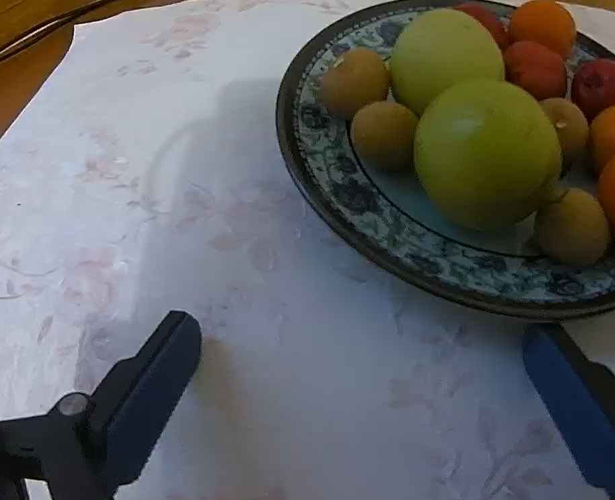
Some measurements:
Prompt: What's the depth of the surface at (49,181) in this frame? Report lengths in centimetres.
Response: 16.8

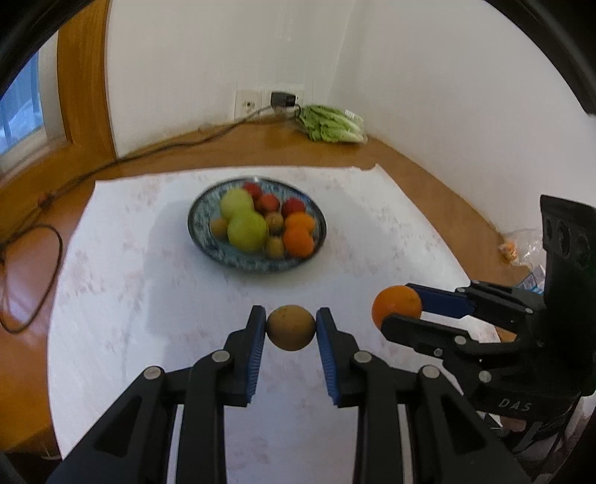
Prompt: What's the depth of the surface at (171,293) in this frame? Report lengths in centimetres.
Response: 21.1

